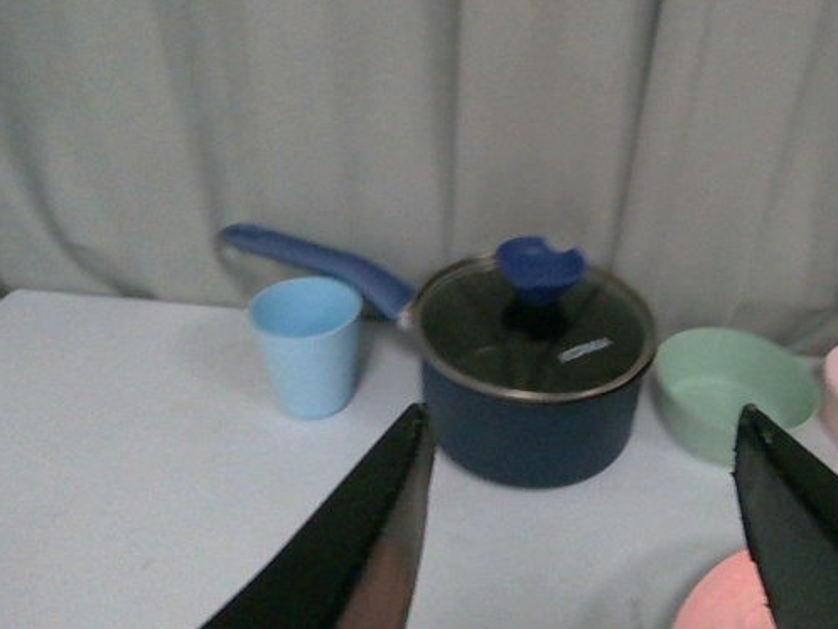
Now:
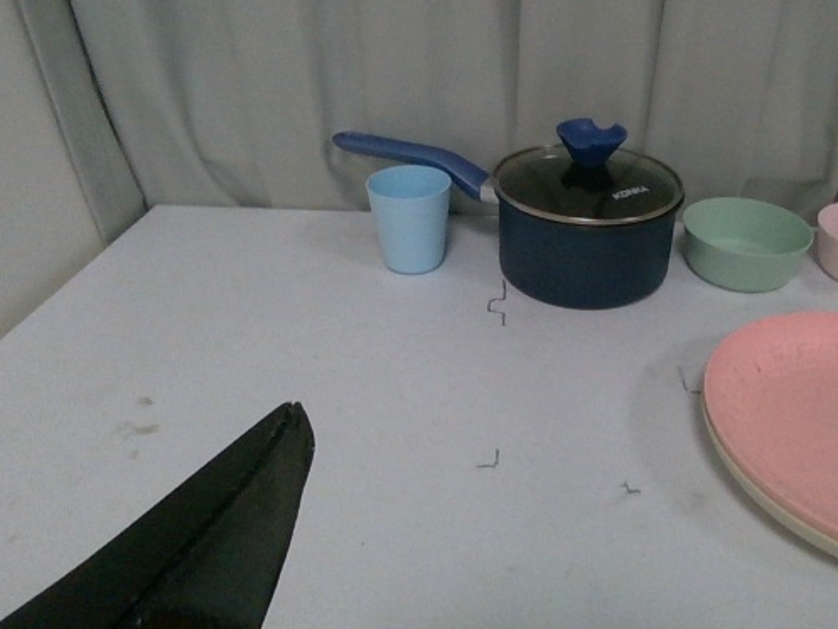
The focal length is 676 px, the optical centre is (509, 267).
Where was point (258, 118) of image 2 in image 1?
[129, 203]
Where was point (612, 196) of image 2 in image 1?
[560, 356]
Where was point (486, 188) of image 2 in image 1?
[408, 313]
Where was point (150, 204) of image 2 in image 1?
[7, 289]
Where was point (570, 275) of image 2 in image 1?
[502, 452]
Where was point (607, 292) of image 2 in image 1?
[551, 472]
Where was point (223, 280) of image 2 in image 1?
[62, 418]
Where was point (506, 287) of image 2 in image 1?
hidden
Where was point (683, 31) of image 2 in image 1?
[668, 133]
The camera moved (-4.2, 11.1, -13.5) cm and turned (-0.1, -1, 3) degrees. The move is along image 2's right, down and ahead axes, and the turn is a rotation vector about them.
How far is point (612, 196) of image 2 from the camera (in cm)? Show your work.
In image 1: (560, 356)
Lens distortion: small
With the camera's turn undone = (560, 356) rotated by (0.1, 1, -3) degrees = (576, 352)
Parallax in y = 352 - 196 = 156 px
Pixels from centre = 352 - 267 = 85 px
Depth = (focal length × move down - pixels from centre × move ahead) / parallax = (676 × 11.1 - 85 × (-13.5)) / 156 = (7503.6 - (-1147.5)) / 156 = 8651.1 / 156 = 55.5 cm
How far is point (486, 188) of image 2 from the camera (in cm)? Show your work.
In image 1: (408, 313)
Lens distortion: small
With the camera's turn undone = (408, 313) rotated by (0.1, 1, -3) degrees = (423, 317)
Parallax in y = 317 - 188 = 129 px
Pixels from centre = 317 - 267 = 50 px
Depth = (focal length × move down - pixels from centre × move ahead) / parallax = (676 × 11.1 - 50 × (-13.5)) / 129 = (7503.6 - (-675)) / 129 = 8178.6 / 129 = 63.4 cm
